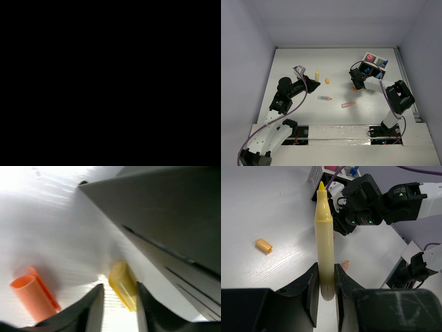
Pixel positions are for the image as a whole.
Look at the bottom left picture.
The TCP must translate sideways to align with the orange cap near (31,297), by 6 cm left.
